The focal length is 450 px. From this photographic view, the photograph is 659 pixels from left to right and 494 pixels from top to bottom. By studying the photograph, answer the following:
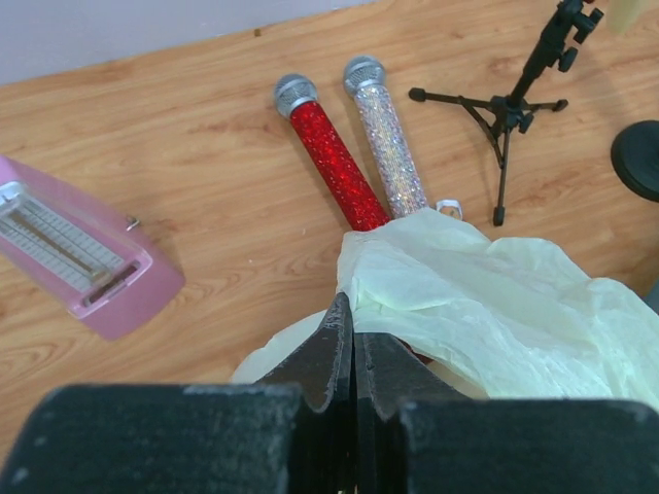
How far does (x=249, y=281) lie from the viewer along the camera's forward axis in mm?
468

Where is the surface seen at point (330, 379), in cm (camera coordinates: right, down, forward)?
(0.0, 2.4, 8.1)

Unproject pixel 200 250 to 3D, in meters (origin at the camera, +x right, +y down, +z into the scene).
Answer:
(-0.136, 0.004, 0.479)

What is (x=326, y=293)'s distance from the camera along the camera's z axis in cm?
46.3

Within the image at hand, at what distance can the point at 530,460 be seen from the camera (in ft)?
0.098

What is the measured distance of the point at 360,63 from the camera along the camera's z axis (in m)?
0.505

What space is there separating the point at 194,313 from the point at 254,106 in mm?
256

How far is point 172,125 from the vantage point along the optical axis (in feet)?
1.748

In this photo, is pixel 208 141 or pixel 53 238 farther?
pixel 208 141

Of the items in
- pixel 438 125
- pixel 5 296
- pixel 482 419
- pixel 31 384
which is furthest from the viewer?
pixel 438 125

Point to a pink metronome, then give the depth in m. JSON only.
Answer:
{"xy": [68, 248], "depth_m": 0.344}

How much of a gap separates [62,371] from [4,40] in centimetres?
36.4

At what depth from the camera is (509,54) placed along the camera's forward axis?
0.576 m

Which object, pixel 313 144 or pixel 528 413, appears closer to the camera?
pixel 528 413

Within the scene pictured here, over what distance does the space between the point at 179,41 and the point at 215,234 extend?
0.267m

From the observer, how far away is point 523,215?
49.5cm

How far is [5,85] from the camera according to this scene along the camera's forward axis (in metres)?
0.551

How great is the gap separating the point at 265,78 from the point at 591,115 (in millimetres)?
414
